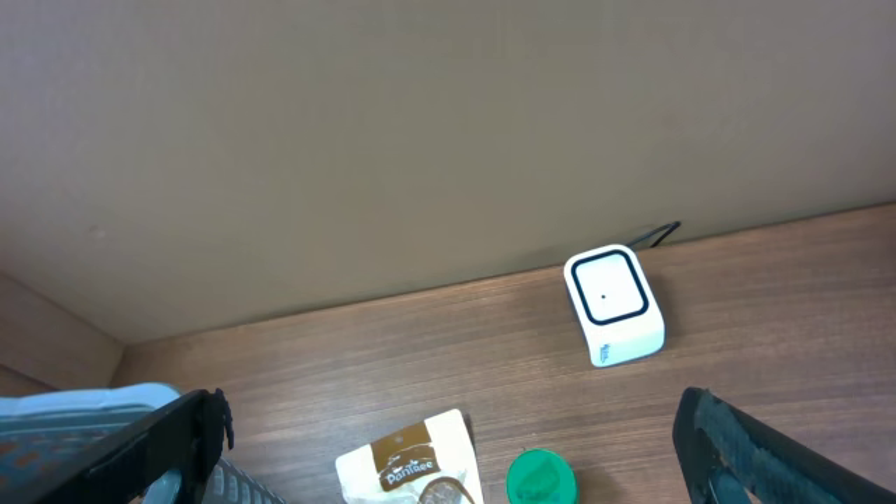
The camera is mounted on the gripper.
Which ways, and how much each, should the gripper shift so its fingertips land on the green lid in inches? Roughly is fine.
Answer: 3 to the right, 12 down, 9 forward
